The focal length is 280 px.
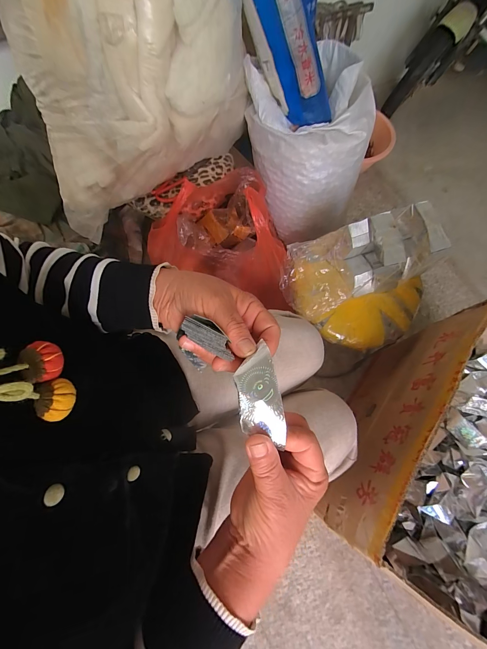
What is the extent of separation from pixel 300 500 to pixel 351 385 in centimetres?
71.1

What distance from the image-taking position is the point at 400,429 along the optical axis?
1.581 feet

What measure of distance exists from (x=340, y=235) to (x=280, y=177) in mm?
252

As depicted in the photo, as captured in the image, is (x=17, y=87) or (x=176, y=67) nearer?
(x=176, y=67)

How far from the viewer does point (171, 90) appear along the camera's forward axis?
460 mm

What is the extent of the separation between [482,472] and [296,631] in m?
0.595

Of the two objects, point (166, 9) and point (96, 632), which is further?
point (166, 9)

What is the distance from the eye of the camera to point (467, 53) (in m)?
1.223

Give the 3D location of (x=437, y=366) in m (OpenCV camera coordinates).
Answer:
(0.347, 0.075, 0.505)

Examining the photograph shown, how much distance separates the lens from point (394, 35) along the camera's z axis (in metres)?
1.210

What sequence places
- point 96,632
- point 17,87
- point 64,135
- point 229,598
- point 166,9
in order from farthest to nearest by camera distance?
point 17,87 → point 64,135 → point 166,9 → point 229,598 → point 96,632

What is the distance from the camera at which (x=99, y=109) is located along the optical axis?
1.585 feet

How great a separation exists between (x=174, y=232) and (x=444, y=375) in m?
0.578

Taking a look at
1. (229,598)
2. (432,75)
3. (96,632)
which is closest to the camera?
(96,632)

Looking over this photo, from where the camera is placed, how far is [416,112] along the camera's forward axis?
49.63 inches

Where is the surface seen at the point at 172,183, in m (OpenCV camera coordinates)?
(-0.187, -0.374, 0.746)

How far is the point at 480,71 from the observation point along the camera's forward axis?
132.1 centimetres

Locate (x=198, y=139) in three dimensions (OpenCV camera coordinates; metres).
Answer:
(-0.093, -0.383, 0.583)

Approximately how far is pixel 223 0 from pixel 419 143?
117.4 centimetres

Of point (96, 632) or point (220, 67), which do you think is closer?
point (96, 632)

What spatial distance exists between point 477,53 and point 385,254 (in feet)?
4.811

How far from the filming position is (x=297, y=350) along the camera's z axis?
0.443m

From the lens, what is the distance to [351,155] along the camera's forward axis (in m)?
0.652
